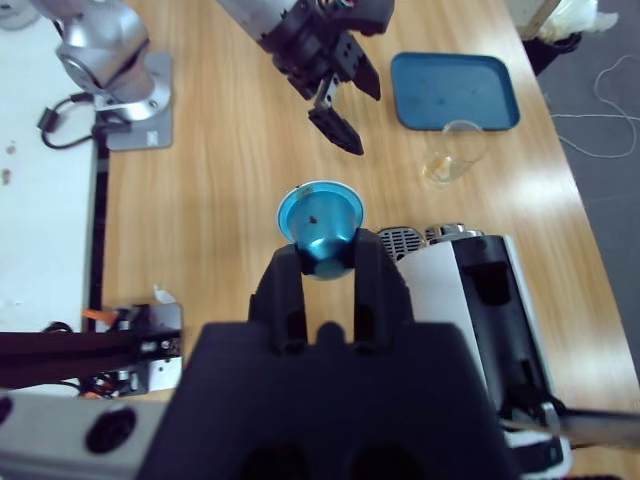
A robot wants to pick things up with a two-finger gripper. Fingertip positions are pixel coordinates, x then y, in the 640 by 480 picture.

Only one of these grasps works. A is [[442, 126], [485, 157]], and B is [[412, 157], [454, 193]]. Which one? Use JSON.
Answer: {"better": "A", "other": "misses"}

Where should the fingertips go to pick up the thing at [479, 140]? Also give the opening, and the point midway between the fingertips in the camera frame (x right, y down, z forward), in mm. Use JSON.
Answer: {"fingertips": [[427, 142], [468, 175]], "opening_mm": 90, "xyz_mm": [204, -163, 508]}

